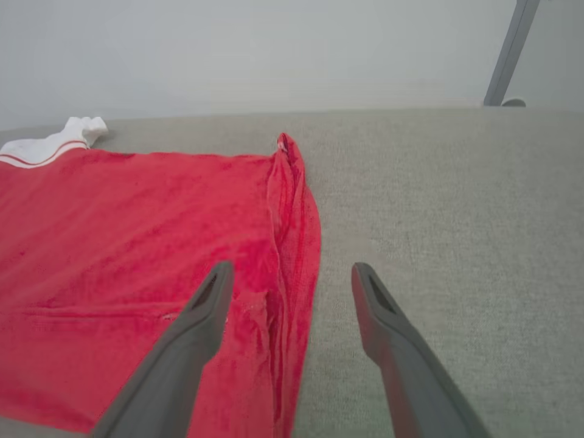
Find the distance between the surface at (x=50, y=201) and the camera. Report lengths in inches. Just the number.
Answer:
11.0
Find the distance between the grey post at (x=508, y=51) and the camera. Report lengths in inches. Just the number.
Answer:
17.5
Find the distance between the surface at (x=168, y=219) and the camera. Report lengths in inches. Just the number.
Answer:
9.6
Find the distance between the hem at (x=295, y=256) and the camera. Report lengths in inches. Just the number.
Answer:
8.2
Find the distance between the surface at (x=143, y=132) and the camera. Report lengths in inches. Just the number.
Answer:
14.3
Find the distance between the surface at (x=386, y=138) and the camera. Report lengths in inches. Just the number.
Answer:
11.7
